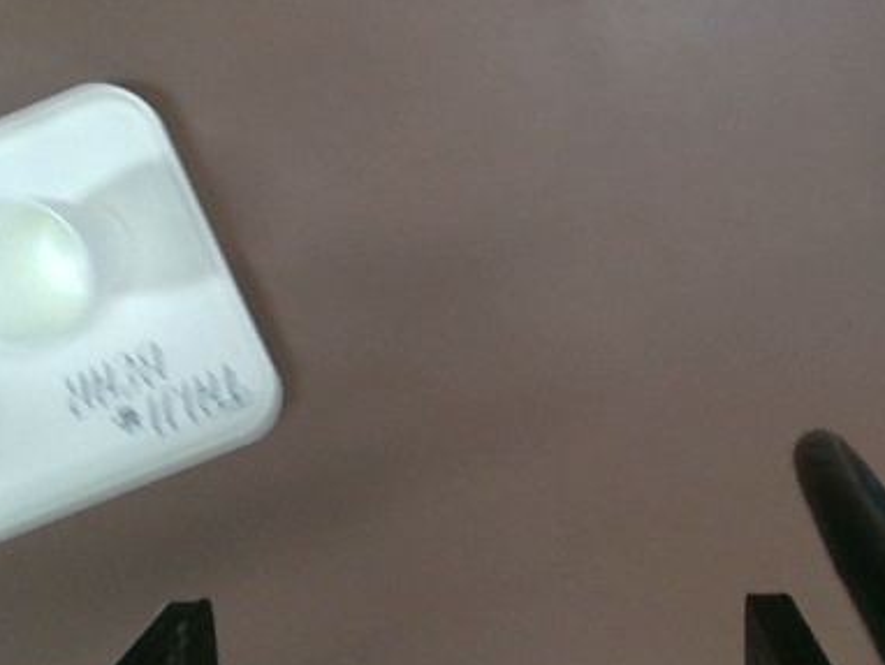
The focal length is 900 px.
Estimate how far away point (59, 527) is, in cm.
55.1
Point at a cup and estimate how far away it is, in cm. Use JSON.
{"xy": [17, 267], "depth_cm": 52.1}
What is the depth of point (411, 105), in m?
0.52
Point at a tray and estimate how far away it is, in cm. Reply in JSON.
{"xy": [142, 397], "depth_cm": 53.6}
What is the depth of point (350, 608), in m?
0.57
